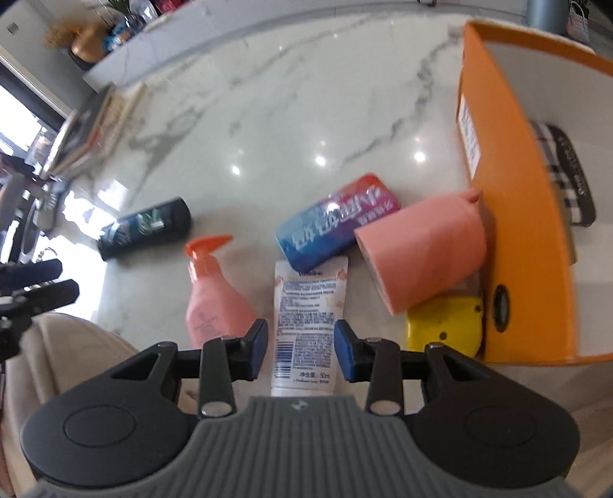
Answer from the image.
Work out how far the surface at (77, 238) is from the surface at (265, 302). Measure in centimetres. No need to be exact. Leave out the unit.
38

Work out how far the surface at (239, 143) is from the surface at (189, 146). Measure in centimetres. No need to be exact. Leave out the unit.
8

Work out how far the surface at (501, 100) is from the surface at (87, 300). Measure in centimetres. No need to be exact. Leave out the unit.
47

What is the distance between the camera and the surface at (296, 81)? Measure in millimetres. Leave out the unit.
316

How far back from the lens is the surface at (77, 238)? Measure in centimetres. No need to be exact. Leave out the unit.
37

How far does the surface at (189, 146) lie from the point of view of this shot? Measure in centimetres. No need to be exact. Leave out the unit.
33

